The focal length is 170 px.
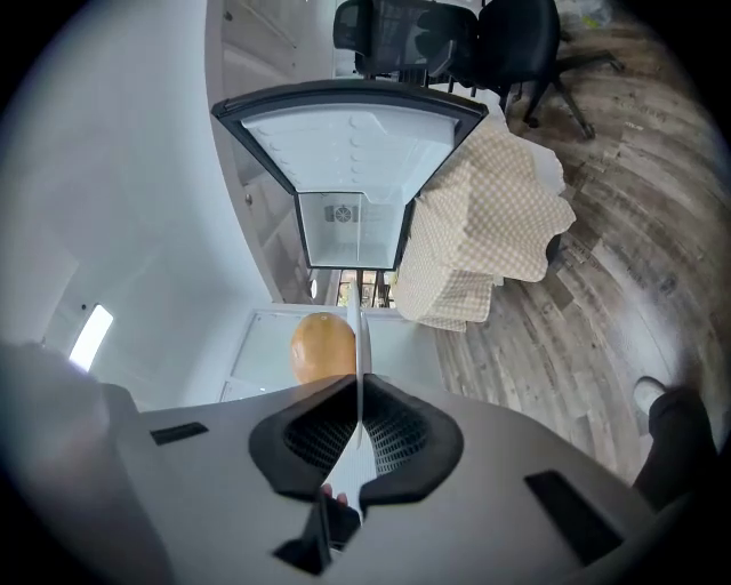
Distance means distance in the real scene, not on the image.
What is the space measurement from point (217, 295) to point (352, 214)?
2584 mm

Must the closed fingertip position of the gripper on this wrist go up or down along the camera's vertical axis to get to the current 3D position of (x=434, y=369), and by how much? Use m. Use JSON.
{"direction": "down", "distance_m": 0.856}

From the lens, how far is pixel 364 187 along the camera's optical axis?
51.7 cm

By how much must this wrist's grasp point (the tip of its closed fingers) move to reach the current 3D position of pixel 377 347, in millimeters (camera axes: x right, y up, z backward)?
(161, -620, -1863)

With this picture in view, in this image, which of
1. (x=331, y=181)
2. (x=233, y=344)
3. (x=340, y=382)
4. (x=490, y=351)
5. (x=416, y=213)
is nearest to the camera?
(x=340, y=382)

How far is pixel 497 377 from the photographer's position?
970mm

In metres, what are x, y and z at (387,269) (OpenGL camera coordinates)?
(0.122, 0.112, -0.888)

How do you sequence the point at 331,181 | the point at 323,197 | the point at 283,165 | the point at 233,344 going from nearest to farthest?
1. the point at 283,165
2. the point at 331,181
3. the point at 323,197
4. the point at 233,344

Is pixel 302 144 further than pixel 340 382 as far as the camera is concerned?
Yes

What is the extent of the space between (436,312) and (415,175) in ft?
1.370

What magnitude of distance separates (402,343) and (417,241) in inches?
64.62

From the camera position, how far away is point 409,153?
32.6cm

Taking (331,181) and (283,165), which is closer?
(283,165)

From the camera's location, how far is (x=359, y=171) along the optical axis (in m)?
0.427

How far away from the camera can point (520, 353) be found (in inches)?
32.19

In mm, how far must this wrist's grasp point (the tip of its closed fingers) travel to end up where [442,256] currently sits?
426

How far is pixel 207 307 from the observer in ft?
6.611

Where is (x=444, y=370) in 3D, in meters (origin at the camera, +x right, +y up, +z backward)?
(0.889, -0.885, -1.711)

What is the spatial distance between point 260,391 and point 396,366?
1.498m

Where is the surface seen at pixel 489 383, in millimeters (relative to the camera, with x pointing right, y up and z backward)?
(938, -696, -1040)

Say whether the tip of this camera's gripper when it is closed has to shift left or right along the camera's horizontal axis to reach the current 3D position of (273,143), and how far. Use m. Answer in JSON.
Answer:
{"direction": "left", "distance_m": 0.191}

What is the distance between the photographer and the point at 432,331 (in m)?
2.165

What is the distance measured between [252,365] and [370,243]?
1.837 metres

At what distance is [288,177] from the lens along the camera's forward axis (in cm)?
44.5

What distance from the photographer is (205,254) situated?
5.373ft

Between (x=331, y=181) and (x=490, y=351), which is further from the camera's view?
(x=490, y=351)

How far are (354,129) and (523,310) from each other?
47.81 inches
